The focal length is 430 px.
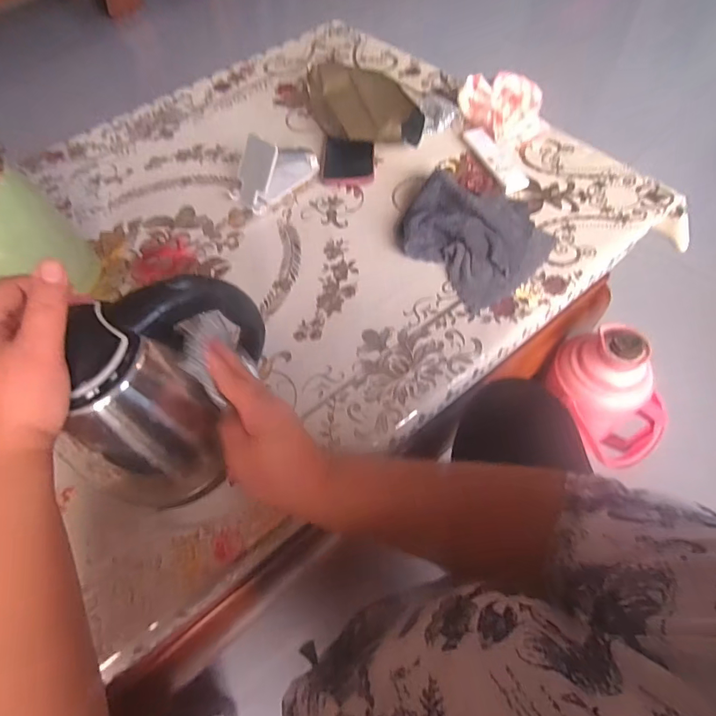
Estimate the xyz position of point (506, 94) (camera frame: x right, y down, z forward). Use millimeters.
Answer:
(234, -416, 676)

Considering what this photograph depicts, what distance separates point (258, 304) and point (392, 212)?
9.14 inches

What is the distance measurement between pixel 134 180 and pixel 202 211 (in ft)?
0.51

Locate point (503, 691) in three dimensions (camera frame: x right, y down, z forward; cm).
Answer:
(6.8, 15.7, 20.2)

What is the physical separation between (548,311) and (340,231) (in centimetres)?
29.6

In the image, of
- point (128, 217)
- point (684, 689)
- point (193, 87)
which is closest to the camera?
point (684, 689)

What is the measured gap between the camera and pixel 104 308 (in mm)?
320

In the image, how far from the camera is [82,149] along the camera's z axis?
2.446ft

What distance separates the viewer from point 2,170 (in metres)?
0.46

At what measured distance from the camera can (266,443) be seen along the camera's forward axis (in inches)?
12.77

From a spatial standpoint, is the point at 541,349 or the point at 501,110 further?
the point at 541,349

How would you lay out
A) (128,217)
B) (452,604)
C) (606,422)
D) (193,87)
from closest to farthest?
(452,604) < (128,217) < (606,422) < (193,87)

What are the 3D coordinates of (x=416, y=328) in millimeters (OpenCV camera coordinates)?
(69, -35, 511)

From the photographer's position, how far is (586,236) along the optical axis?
1.859 feet

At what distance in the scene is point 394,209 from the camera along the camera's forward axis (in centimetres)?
61.4

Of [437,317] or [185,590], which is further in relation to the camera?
[437,317]

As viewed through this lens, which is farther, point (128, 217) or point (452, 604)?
point (128, 217)

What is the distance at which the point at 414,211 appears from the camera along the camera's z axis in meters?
0.58

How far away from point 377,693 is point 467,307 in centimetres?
39.4

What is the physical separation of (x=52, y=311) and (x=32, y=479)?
102 millimetres

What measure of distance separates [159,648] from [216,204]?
1.956ft

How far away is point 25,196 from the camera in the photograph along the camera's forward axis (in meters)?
0.47

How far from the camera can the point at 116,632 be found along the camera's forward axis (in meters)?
0.38
